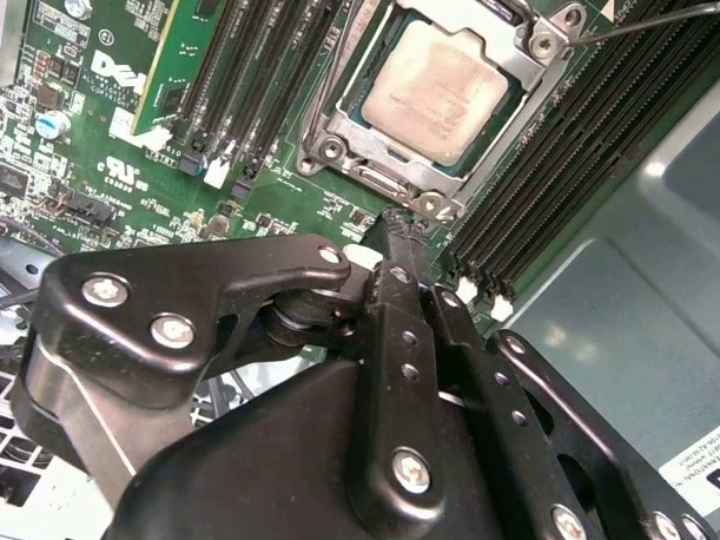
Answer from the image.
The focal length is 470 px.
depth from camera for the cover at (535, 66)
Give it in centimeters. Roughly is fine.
Roughly 16 centimeters from the viewpoint.
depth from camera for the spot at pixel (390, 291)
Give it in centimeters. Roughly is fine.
Roughly 12 centimeters from the viewpoint.
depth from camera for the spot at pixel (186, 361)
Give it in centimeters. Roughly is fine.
Roughly 7 centimeters from the viewpoint.
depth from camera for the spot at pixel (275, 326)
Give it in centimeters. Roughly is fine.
Roughly 11 centimeters from the viewpoint.
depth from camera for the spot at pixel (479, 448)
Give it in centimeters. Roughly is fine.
Roughly 8 centimeters from the viewpoint.
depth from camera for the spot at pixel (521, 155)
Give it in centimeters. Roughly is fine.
Roughly 19 centimeters from the viewpoint.
